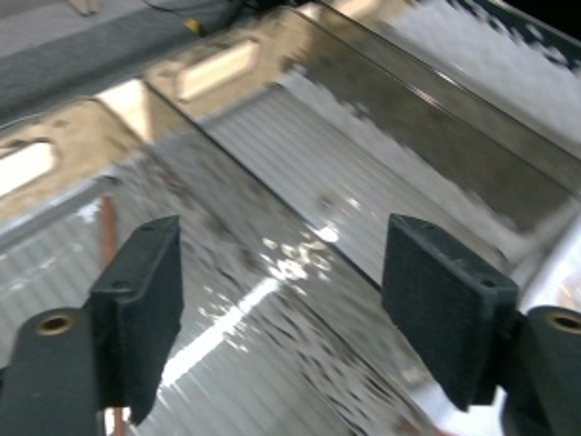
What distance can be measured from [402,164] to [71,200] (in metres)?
0.267

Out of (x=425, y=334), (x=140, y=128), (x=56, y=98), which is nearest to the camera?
(x=425, y=334)

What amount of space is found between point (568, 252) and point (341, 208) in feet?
0.615

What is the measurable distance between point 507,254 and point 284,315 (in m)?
0.205

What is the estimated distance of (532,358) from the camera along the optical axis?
0.064 meters

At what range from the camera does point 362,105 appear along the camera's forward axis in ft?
1.183

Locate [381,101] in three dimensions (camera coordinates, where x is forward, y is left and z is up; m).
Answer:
(0.350, -0.074, 0.096)

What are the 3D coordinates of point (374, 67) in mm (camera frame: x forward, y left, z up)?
(344, -67, 123)

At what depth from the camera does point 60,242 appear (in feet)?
0.872

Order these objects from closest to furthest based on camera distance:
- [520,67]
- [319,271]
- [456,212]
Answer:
1. [319,271]
2. [456,212]
3. [520,67]

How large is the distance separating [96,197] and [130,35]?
1461mm

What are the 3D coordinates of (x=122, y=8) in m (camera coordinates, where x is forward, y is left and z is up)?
(1.591, 0.673, 0.841)

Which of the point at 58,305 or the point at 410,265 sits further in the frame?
the point at 58,305

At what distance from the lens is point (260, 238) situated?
10.53 inches

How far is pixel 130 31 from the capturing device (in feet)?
4.970

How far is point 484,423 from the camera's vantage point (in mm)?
260

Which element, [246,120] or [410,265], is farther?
[246,120]

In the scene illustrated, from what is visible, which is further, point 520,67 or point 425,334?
point 520,67

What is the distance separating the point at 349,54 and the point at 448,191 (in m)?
0.140

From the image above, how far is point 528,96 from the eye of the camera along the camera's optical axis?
43.5 cm

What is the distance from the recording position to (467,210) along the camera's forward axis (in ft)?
1.153

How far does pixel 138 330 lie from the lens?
0.217 feet

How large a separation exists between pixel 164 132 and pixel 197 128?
4.1cm
